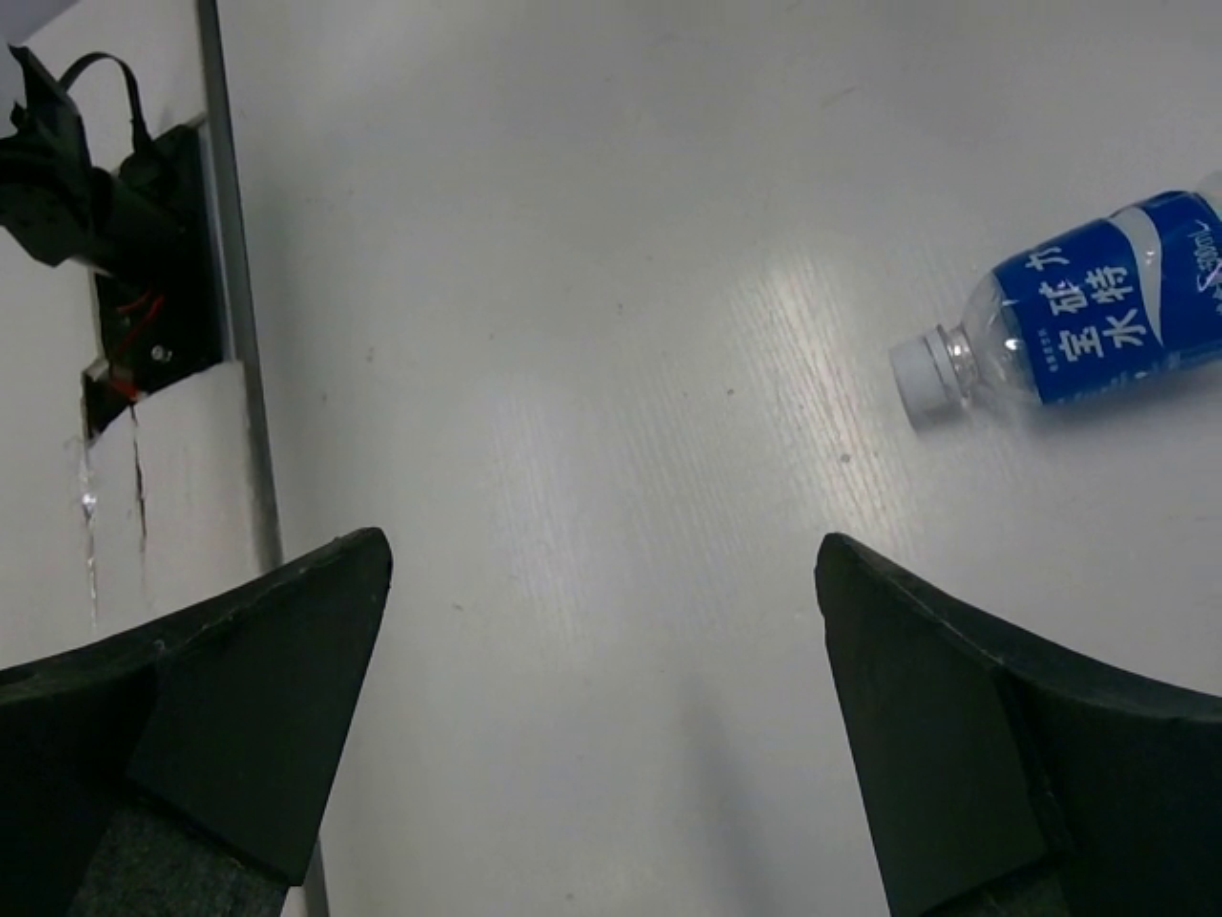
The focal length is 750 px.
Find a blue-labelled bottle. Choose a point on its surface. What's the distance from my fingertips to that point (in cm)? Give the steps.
Where the fingertips would meet: pixel (598, 549), depth ≈ 14.9 cm
Blue-labelled bottle: pixel (1104, 306), depth ≈ 25.9 cm
Forward = object depth - fingertip depth = 25.9 - 14.9 = 11.0 cm
Right of the fingertips ≈ 17.2 cm
Down from the fingertips ≈ -7.0 cm
Straight-line distance = √(forward² + right² + down²) = √(11.0² + 17.2² + (-7.0)²) = 21.6 cm
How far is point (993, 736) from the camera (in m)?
0.077
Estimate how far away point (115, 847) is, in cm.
7.4
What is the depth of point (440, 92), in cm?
47.2
